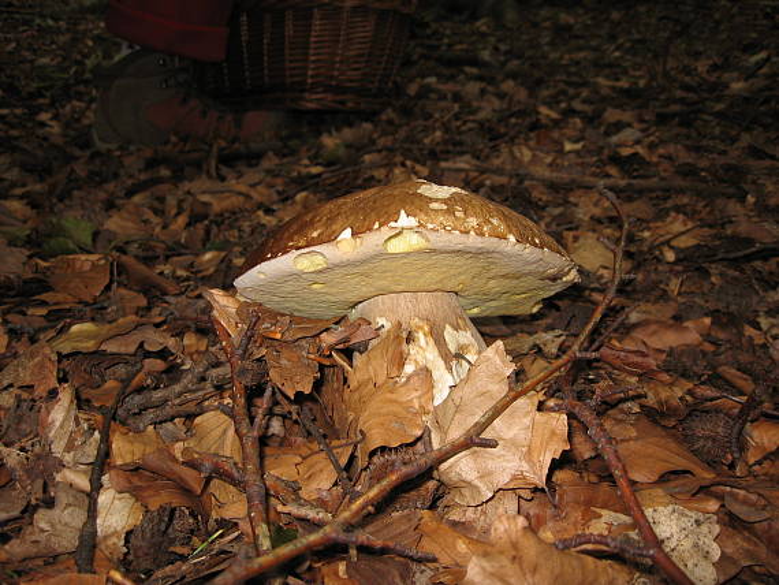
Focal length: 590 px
Input: Is the hiking boot more than 30 centimetres in width?
a. No b. Yes
Output: a. No
Input: Tell me: the brown beech leaf near (509, 429) or the hiking boot, which is nearer the camera?
a. the brown beech leaf b. the hiking boot
Output: a. the brown beech leaf
Input: Checking: how far is the fallen twig near (246, 436) from my camera right now?
a. 17 centimetres b. 25 centimetres
Output: b. 25 centimetres
Input: Sanity check: how long is the mushroom near (410, 268) really?
a. 8 centimetres b. 34 centimetres c. 16 centimetres
Output: c. 16 centimetres
